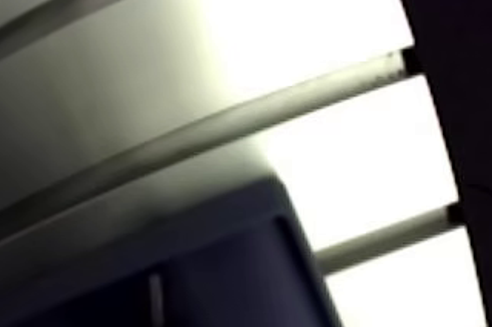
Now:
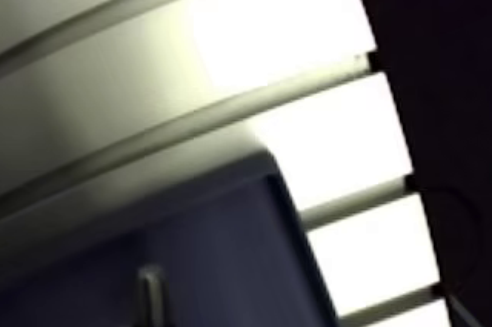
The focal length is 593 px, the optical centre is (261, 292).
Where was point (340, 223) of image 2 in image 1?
[371, 263]
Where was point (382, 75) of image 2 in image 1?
[421, 79]
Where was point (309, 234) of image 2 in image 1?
[330, 279]
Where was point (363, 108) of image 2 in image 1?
[399, 118]
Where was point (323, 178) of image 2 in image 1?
[348, 210]
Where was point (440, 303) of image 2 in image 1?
out of view
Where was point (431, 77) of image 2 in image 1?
[455, 66]
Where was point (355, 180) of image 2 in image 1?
[388, 211]
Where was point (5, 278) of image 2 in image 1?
out of view
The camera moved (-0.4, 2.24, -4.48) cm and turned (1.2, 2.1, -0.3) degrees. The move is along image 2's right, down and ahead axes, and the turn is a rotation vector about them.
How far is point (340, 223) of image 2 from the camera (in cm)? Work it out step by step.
Same point in image 1: (371, 263)
Lens distortion: small
Without the rotation = (371, 263) rotated by (-1.2, -2.1, 0.3) degrees = (349, 276)
Disparity in y = 276 − 223 = 53 px
Pixels from centre = 276 − 292 = -16 px
Depth = (focal length × move down − pixels from centre × move ahead) ÷ disparity = (593 × 2.24 − (-16) × (-4.48)) ÷ 53 = (1328.32 − 71.68) ÷ 53 = 1256.64 ÷ 53 = 23.7 cm
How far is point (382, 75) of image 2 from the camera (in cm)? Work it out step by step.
Same point in image 1: (421, 79)
Lens distortion: too large to triangulate
Estimated depth ≈ 20.4 cm
